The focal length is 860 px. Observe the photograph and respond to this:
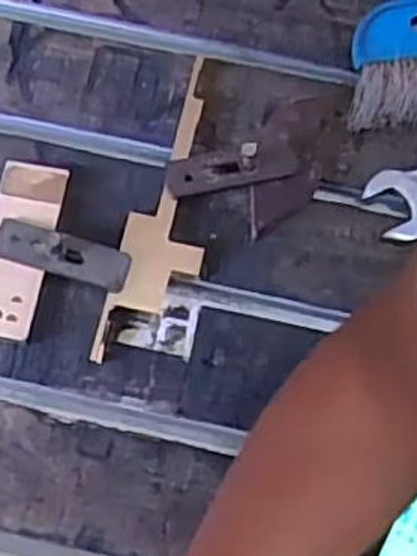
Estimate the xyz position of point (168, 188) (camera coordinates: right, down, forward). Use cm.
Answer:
(-2.9, -6.6, 63.3)

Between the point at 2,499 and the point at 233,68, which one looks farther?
the point at 233,68

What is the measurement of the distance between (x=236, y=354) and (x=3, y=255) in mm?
180

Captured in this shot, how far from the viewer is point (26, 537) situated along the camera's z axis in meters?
0.568

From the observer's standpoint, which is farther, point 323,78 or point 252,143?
point 323,78

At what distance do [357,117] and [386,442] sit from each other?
1.075 feet

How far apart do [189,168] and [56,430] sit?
0.212 m

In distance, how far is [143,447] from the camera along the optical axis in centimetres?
58.9

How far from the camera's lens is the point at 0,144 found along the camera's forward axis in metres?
0.657

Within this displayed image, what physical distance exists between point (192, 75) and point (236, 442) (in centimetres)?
28.3

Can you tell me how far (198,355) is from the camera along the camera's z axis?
2.002 feet

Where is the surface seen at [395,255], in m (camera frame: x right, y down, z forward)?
(0.135, -0.016, 0.625)

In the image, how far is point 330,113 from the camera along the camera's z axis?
0.663 metres

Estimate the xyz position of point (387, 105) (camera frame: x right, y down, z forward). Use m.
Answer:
(0.136, -0.131, 0.654)

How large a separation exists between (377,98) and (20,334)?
32.0 centimetres

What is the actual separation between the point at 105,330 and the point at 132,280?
0.040 metres

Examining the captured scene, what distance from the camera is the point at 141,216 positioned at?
0.627 meters

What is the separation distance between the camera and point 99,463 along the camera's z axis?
0.583 meters

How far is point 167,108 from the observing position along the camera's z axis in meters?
0.666

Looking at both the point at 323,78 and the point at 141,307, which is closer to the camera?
the point at 141,307

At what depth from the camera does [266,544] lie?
40.1 cm
